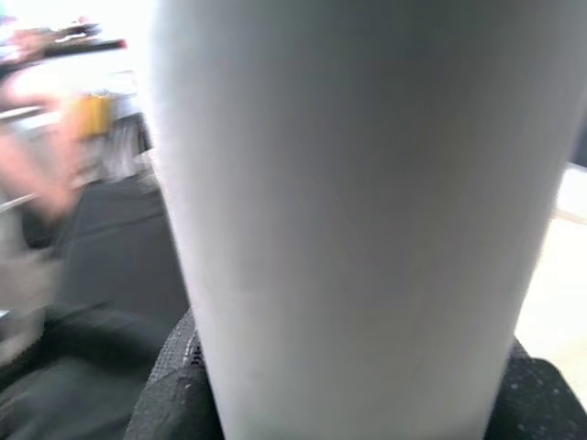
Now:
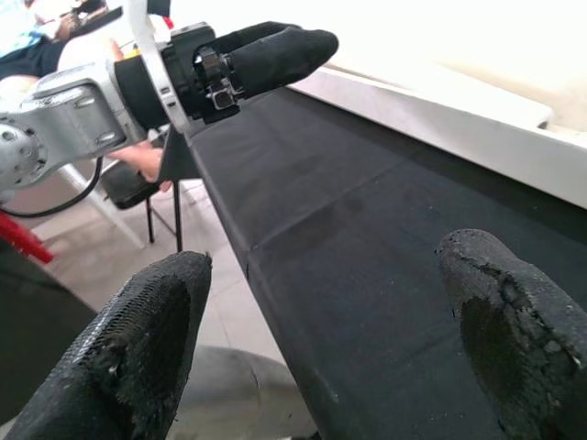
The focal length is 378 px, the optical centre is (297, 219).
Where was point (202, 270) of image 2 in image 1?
on the gripper
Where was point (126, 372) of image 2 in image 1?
on the gripper
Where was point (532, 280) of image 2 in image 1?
on the gripper
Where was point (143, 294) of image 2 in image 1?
on the gripper
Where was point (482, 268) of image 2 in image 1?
on the gripper
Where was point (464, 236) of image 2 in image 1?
on the gripper
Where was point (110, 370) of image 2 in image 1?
on the gripper
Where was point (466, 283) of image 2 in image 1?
on the gripper
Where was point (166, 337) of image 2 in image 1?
on the gripper
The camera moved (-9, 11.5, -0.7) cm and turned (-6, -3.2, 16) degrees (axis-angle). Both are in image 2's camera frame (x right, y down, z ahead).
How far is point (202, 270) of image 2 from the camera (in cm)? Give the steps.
In image 1: it moves with the camera, so can't triangulate
Depth ≈ 9.4 cm
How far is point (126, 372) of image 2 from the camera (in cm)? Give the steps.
In image 1: it moves with the camera, so can't triangulate
Depth ≈ 6.1 cm
